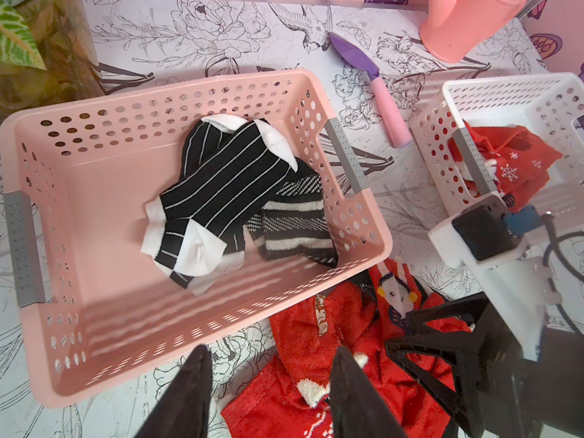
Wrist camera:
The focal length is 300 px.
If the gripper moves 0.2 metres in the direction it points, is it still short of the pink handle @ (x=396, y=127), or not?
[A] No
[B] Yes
B
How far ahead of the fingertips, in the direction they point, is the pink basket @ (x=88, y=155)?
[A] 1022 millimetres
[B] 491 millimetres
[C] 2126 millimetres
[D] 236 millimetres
D
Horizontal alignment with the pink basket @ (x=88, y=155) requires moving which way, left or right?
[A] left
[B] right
A
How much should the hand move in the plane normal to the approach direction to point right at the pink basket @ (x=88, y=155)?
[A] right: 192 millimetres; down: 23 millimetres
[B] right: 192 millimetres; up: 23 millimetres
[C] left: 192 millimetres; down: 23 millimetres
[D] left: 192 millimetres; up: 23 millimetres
C
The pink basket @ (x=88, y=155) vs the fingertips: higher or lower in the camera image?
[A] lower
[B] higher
B
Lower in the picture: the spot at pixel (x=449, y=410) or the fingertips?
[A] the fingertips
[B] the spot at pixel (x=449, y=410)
B
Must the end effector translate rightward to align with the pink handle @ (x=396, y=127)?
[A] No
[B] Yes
B
